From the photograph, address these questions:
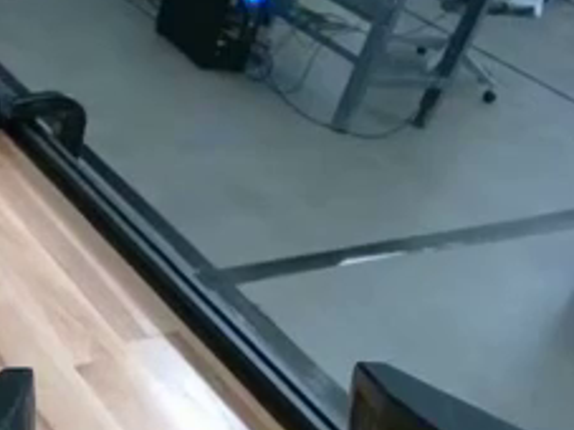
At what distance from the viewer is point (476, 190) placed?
346.1 centimetres

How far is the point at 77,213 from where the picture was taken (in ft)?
2.029

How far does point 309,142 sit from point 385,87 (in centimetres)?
60.8

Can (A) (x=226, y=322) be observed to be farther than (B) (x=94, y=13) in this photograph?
No

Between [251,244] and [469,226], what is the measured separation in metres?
0.993

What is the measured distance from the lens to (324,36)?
371.3cm

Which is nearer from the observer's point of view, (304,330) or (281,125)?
(304,330)

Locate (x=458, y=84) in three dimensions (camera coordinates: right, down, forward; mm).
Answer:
(887, -688, 4706)

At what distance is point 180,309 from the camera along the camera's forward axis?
1.812 ft

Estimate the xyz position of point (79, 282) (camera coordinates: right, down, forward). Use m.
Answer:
(-0.140, 0.045, 0.542)

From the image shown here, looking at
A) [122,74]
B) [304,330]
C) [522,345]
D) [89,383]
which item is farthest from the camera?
[122,74]

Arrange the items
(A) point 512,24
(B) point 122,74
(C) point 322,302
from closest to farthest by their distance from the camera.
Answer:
(C) point 322,302, (B) point 122,74, (A) point 512,24

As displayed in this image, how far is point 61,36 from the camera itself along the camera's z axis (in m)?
3.438

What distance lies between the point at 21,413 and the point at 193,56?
12.115 feet

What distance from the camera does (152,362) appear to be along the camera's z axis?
49.9cm

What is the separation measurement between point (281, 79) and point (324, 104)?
26.1cm

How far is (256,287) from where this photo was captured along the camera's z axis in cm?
227.9

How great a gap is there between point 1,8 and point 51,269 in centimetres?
329.0

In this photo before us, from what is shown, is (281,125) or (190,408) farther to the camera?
(281,125)

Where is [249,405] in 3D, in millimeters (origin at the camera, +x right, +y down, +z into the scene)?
(-24, 115, 496)

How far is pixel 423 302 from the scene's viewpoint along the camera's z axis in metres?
2.548

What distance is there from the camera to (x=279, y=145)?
319.1 cm

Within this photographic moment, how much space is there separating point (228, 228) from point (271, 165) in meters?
0.558
